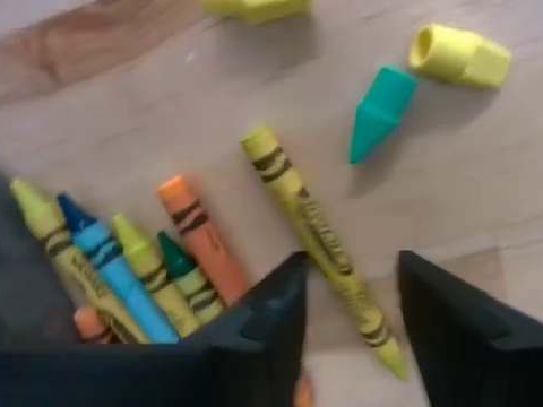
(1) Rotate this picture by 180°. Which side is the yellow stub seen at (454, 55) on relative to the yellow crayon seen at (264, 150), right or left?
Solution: Left.
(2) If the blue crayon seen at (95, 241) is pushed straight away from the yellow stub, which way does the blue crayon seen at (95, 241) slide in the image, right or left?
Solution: Left.
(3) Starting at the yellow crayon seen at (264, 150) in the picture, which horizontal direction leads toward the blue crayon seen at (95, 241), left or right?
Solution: Left.
